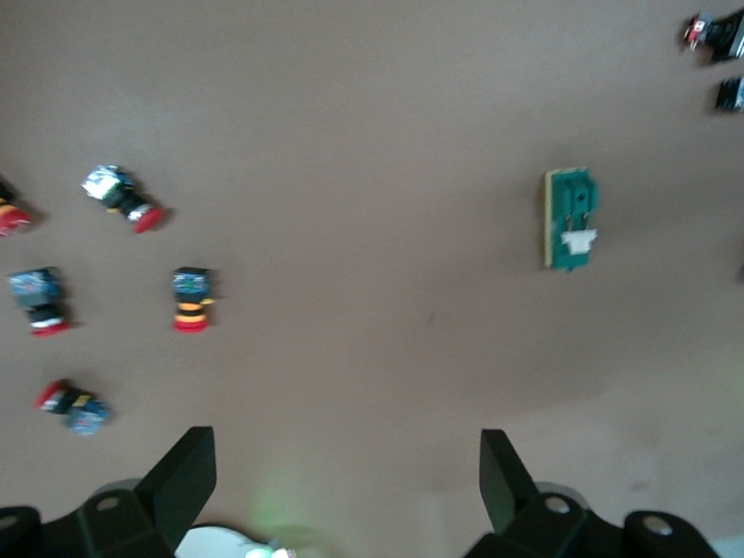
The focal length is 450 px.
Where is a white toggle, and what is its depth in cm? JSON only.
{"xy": [577, 238], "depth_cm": 54.3}
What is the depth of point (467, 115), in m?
0.534
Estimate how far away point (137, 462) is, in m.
0.619
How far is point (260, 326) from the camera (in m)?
0.582
